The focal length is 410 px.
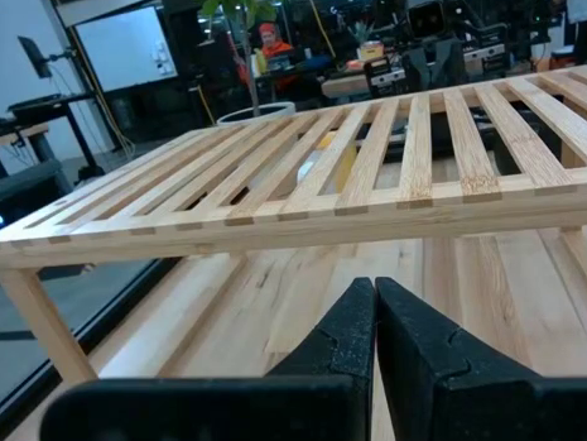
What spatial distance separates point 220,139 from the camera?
373 mm

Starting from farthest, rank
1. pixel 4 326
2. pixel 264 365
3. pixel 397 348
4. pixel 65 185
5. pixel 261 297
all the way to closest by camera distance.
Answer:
pixel 65 185 > pixel 4 326 > pixel 261 297 > pixel 264 365 > pixel 397 348

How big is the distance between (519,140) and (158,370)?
354mm

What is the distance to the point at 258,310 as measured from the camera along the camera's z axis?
44.6cm

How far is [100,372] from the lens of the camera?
40.7cm

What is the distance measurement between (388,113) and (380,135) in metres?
0.065

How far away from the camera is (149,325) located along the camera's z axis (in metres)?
0.463

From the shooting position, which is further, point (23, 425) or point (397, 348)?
point (23, 425)

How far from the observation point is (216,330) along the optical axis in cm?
42.9

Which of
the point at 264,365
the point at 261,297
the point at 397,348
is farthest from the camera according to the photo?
the point at 261,297

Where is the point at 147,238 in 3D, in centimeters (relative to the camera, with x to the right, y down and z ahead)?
(-7.6, 0.9, 22.1)

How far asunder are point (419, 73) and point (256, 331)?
1.215ft

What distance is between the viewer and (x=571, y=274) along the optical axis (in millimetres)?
363

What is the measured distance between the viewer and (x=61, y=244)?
24.0 centimetres

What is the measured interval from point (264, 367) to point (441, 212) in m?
0.246

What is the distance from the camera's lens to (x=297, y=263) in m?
0.522

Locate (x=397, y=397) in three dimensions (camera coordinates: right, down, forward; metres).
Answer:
(0.021, 0.035, 0.079)

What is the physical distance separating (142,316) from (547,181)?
44.8 cm

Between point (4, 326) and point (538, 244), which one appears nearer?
point (538, 244)

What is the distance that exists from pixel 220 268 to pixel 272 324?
163 millimetres

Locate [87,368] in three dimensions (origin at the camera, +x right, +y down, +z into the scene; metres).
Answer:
(-0.148, 0.107, 0.309)

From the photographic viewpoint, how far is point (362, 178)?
0.214 metres

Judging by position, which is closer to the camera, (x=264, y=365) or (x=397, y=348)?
(x=397, y=348)
